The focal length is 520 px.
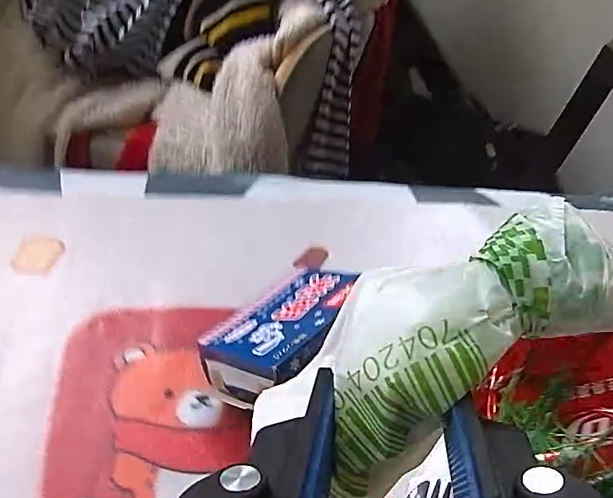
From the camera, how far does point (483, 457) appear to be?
8.3cm

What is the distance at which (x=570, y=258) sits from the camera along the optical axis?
114 mm

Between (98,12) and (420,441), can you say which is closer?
(420,441)

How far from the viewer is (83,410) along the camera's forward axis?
0.269m

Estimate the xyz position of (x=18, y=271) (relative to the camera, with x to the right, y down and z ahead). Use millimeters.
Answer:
(-220, 17, 351)

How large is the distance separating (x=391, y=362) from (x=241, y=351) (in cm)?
16.1

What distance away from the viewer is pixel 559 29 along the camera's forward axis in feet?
3.426

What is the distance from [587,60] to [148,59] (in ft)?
3.129

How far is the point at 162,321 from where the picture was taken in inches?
13.21

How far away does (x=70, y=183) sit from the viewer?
1.519 ft

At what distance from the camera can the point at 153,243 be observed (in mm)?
403

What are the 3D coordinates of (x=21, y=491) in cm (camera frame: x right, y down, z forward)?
(-15.3, 12.3, 21.9)

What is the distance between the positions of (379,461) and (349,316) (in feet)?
0.115

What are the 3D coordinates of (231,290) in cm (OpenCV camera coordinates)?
(-5.4, 2.9, 36.9)

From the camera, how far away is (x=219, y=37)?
647 millimetres

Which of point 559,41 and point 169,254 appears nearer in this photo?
point 169,254

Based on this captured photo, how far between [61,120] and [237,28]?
0.289 metres

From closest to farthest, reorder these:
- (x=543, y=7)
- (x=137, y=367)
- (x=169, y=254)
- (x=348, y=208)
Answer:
1. (x=137, y=367)
2. (x=169, y=254)
3. (x=348, y=208)
4. (x=543, y=7)

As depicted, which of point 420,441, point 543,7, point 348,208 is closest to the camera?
point 420,441

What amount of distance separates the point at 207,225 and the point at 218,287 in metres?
0.080

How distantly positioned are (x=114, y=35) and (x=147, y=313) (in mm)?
528

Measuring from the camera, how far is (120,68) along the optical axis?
724 millimetres

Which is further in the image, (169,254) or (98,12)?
(98,12)
